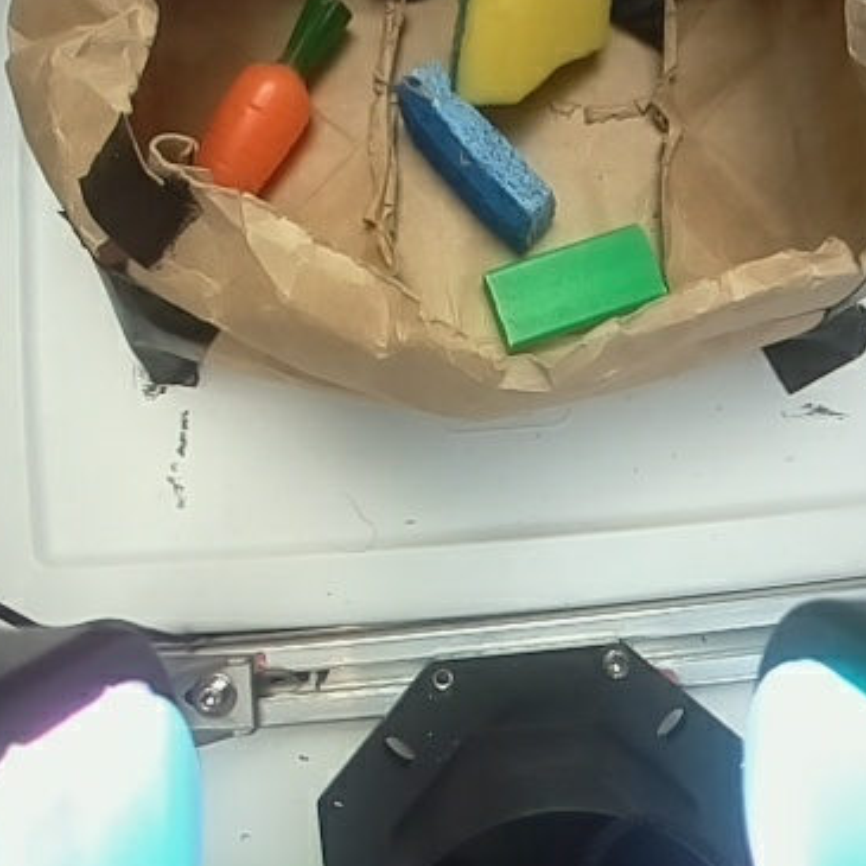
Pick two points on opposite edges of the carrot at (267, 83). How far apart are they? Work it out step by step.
Physical size ≈ 2.8 cm
Edge pixels: (242, 69), (310, 109)
Apparent size = √((310 - 242)² + (109 - 69)²) = 79 px
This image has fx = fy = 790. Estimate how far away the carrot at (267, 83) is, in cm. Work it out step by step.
Distance from the camera = focal length · physical size / apparent size = 790 · 2.8 / 79 = 28.0 cm
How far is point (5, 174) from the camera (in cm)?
30.3
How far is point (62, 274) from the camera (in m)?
0.30
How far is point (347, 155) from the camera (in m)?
0.30
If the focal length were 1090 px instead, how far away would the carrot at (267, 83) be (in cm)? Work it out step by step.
Distance from the camera = focal length · physical size / apparent size = 1090 · 2.8 / 79 = 38.6 cm
